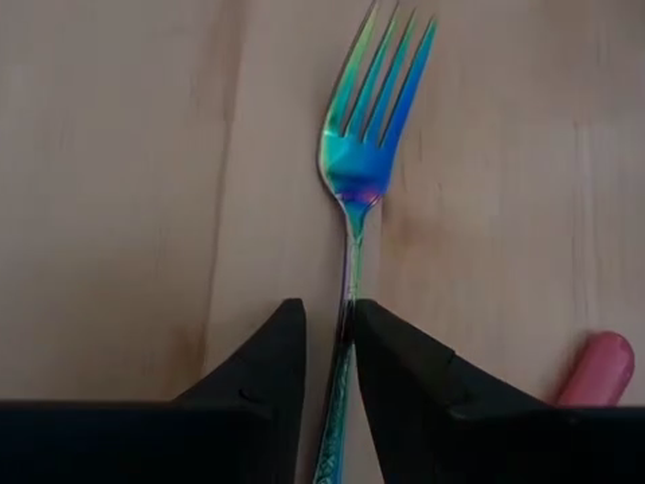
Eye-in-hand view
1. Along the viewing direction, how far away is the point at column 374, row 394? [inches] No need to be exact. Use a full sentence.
From the lens, the point at column 374, row 394 is about 3 inches away.
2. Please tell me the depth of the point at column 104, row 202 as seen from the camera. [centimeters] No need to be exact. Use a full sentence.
The distance between the lens and the point at column 104, row 202 is 10 centimeters.
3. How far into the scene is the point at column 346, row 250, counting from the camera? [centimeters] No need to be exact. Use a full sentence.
Along the camera's viewing axis, the point at column 346, row 250 is 12 centimeters out.
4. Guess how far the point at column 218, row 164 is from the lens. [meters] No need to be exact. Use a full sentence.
From where the picture was taken, the point at column 218, row 164 is about 0.11 meters away.
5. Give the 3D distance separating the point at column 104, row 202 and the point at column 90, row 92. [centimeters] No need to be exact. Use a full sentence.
Measured point to point, the point at column 104, row 202 and the point at column 90, row 92 are 3 centimeters apart.
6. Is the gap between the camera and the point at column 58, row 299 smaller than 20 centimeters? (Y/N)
Y.
